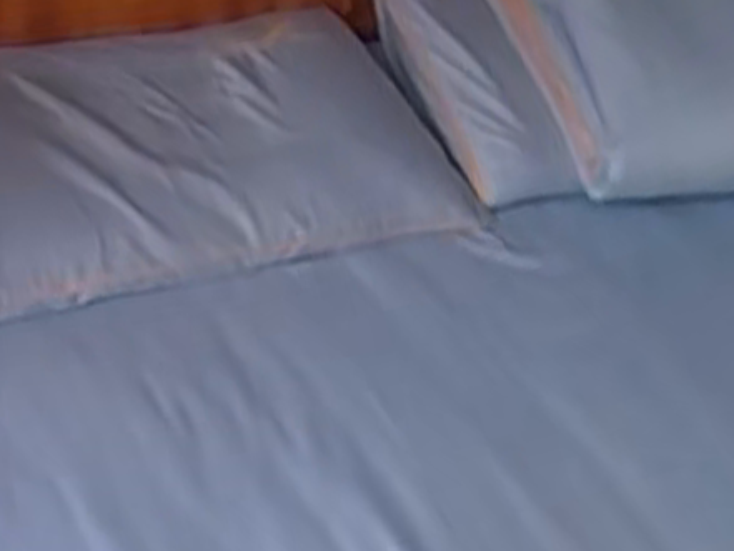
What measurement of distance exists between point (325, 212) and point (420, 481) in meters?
0.322

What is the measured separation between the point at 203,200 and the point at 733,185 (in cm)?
62.6

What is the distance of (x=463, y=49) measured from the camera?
5.248 feet

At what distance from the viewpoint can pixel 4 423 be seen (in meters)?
1.173

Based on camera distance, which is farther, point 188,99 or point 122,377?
point 188,99

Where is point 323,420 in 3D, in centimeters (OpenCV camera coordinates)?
(-4.2, 13.5, 127.6)

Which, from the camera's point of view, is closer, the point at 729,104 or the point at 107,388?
the point at 107,388

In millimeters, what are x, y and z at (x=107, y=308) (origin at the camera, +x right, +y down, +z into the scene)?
(-251, 34, 1283)

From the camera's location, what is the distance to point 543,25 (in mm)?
1592

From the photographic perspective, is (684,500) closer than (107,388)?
No

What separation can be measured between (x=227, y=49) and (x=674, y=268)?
548mm

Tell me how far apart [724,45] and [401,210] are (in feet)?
1.492

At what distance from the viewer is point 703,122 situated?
1.628 m

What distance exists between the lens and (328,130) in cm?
150.1

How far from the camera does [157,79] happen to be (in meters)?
1.427

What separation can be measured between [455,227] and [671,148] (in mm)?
297

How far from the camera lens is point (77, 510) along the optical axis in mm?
1130

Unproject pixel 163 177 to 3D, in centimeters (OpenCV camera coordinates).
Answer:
(-21.3, -10.3, 139.3)

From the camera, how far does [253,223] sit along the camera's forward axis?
4.712ft

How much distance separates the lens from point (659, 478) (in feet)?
4.471

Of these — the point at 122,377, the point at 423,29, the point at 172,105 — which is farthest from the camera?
the point at 423,29

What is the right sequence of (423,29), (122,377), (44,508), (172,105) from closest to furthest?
(44,508)
(122,377)
(172,105)
(423,29)

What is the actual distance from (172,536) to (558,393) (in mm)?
442
